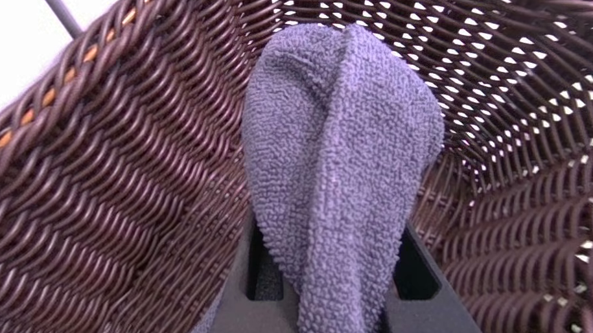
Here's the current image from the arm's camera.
Q: Am I right that the surface at (111, 188) is closer to the camera than the surface at (302, 208), or not?
A: Yes B: No
A: B
Q: Estimate the camera's range to the surface at (311, 148).
A: 63 mm B: 45 mm C: 89 mm
A: C
Q: Compared to the surface at (23, 108), how much farther from the lens is the surface at (170, 251)?
A: 250 mm B: 71 mm C: 134 mm
A: B
Q: How far is the surface at (290, 259) from me, looking through this camera?
A: 150 mm B: 84 mm
A: B
Q: What distance separates the surface at (98, 122) from the camera?
A: 32 mm B: 54 mm C: 155 mm D: 91 mm
A: C
Q: Find the distance between the surface at (170, 251) and the surface at (290, 259).
A: 141 mm B: 199 mm
A: A
